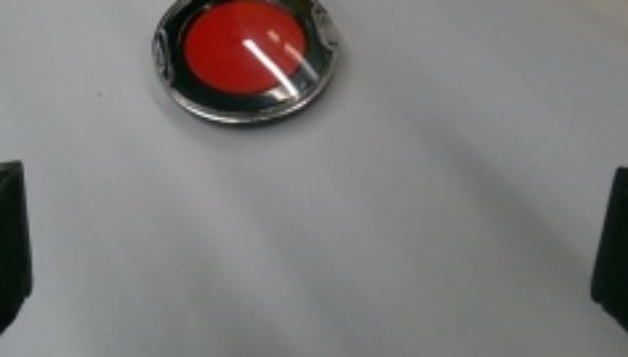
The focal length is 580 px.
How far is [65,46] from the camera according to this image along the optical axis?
196mm

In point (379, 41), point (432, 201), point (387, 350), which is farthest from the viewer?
point (379, 41)

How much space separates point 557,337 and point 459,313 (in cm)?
2.5

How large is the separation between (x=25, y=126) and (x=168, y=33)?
5.7 cm

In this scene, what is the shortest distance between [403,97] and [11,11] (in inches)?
5.80

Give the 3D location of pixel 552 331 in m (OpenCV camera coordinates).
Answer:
(0.061, 0.039, 0.160)

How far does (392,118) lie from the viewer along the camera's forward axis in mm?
189

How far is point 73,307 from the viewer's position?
6.05 inches

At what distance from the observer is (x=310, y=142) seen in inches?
7.19

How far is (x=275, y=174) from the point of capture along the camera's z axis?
0.579 feet

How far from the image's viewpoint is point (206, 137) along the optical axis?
0.182 meters

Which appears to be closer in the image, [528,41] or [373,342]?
[373,342]

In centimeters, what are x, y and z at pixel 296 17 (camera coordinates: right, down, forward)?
(-0.6, -5.6, 19.6)

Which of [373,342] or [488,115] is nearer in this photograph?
[373,342]

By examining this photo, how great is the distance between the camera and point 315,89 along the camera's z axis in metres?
0.185

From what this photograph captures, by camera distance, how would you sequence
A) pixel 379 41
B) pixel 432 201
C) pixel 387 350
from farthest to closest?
1. pixel 379 41
2. pixel 432 201
3. pixel 387 350

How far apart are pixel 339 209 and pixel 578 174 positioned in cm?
7.3

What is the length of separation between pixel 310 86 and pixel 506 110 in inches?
2.52

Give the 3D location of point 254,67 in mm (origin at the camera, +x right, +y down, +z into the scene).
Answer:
(-20, -36, 187)

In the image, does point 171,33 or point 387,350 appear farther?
point 171,33

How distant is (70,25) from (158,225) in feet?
0.294

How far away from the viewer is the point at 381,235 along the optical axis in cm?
17.0

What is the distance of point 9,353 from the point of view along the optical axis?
147 mm
